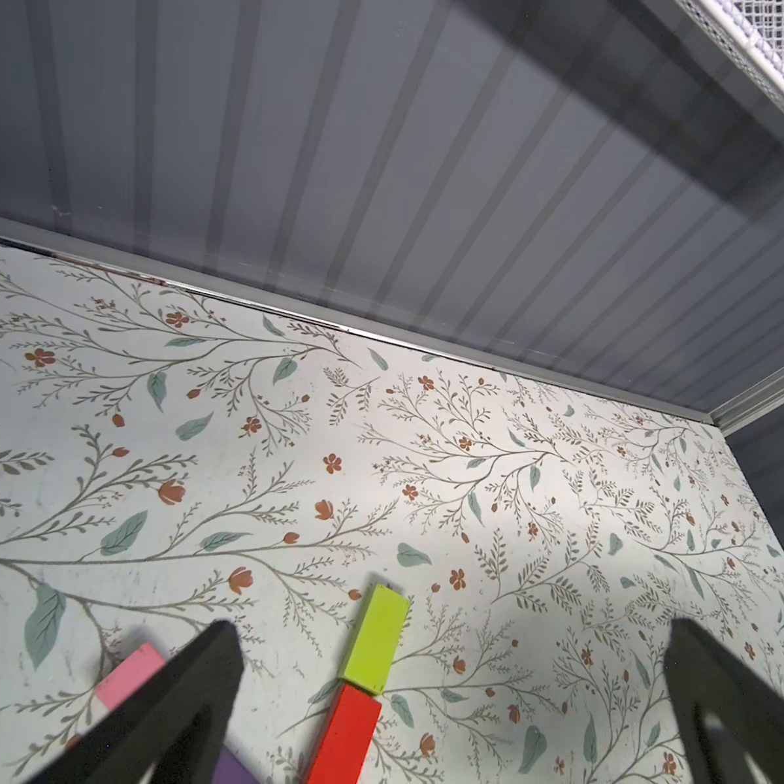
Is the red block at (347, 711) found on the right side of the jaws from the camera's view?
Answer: No.
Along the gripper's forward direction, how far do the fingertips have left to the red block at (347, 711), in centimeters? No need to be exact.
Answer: 10 cm.
